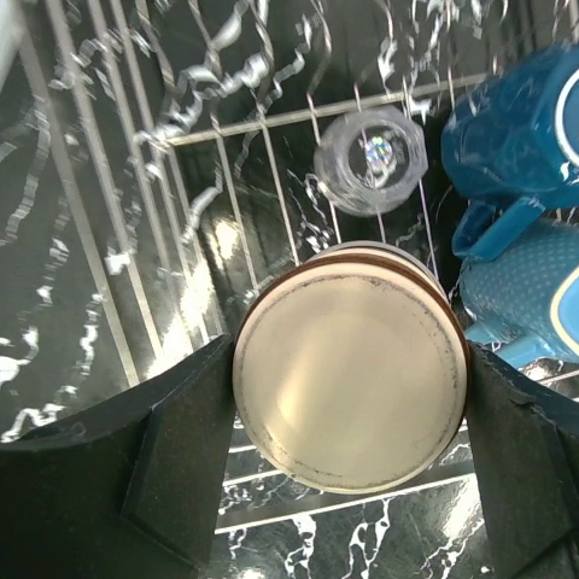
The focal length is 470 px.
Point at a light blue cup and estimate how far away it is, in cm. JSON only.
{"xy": [567, 298], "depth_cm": 21.6}
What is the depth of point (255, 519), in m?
0.364
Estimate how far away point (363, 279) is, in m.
0.121
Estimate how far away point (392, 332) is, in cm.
12.4
